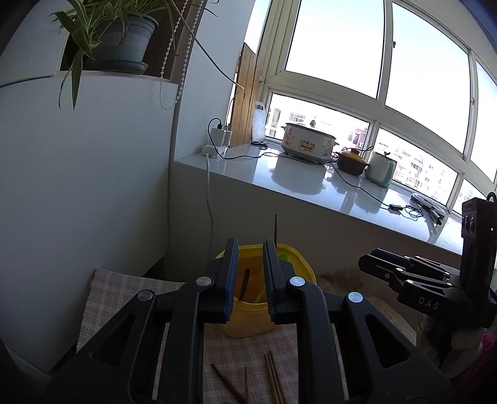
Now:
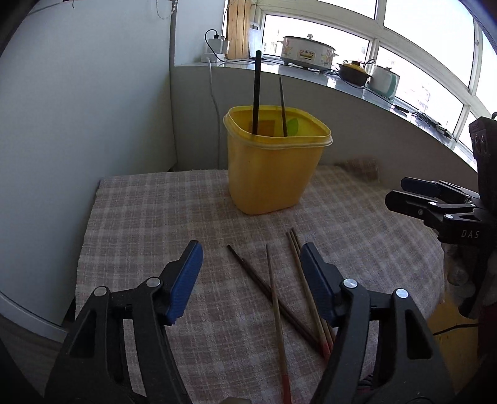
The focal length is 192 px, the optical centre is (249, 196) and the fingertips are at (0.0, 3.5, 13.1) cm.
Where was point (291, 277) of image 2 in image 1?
[264, 391]
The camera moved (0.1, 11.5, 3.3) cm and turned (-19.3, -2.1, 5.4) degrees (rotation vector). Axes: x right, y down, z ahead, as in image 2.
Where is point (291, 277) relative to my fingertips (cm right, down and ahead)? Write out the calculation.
Same point in image 1: (264, 391)
Lens distortion: too large to triangulate
Estimated depth: about 22.9 cm
Right of the camera: about 5.5 cm
Down from the camera: about 10.4 cm
Offset = (right, down, depth) - fingertips = (5.5, 10.4, 22.9) - (0.0, 3.5, 13.1) = (5.5, 6.9, 9.8) cm
Would closing now pinch that exact spot? no
